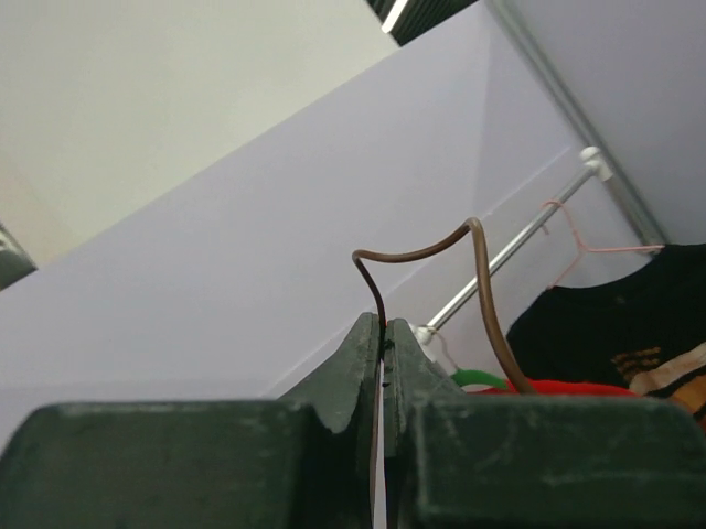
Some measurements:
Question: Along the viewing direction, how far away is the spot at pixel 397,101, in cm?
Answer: Around 90.7 cm.

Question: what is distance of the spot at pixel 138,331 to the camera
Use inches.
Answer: The depth is 29.3 in.

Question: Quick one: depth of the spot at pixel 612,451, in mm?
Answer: That's 31 mm.

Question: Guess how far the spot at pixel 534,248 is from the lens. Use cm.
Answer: 93.2 cm, roughly.

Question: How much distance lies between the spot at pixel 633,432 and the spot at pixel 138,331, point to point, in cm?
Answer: ~79.5 cm

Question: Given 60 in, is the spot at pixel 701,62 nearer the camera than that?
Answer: Yes.

